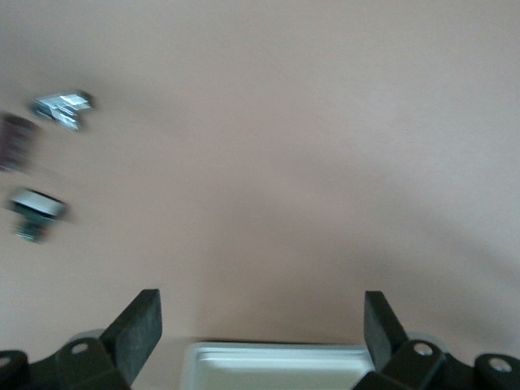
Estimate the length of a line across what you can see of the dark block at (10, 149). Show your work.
True size ≈ 6.4 cm
Endpoints: (4, 170), (21, 116)
Size in pixels = sqrt((21 - 4)^2 + (170 - 116)^2) = 57 px
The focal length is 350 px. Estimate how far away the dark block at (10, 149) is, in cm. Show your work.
Depth = focal length * true size / size in pixels = 350 * 6.4 / 57 = 39.3 cm
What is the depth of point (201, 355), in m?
0.499
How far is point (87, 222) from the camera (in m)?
0.448
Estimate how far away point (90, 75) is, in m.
0.394
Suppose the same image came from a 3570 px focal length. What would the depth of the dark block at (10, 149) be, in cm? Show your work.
Depth = focal length * true size / size in pixels = 3570 * 6.4 / 57 = 400.8 cm
